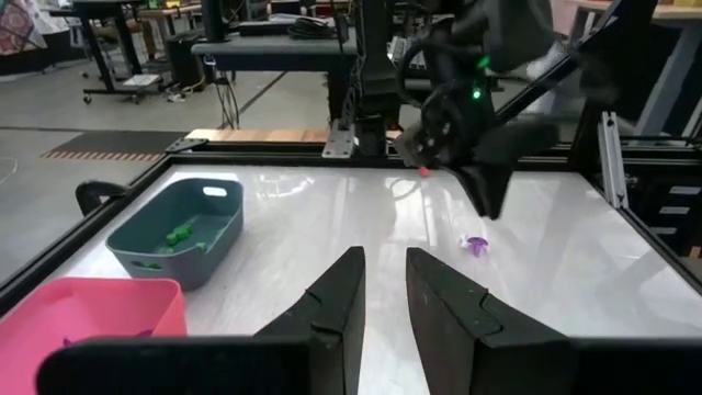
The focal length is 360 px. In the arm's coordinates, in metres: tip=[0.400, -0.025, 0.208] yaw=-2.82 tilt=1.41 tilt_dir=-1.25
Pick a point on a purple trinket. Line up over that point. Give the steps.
Purple trinket: at (476, 244)
Where the gripper would land: below the picture
Offset right in the picture ≈ 0.140 m
Offset up in the picture ≈ 0.271 m
Picture right, in the arm's axes = (cos(yaw), sin(yaw)) = (cos(-2.82), sin(-2.82)) = (-0.949, -0.316)
Picture up, in the arm's axes = (-sin(yaw), cos(yaw)) = (0.316, -0.949)
Move = offset right · picture right + offset up · picture up = 0.140 · (-0.949, -0.316) + 0.271 · (0.316, -0.949) = (-0.047, -0.301) m
Goal = tip + move = (0.400, -0.025) + (-0.047, -0.301) = (0.353, -0.326) m
Length of the move = √((-0.047)² + (-0.301)²) = 0.305 m
Lined up to begin with (within 0.02 m)? 0.305 ≥ 0.02, so no
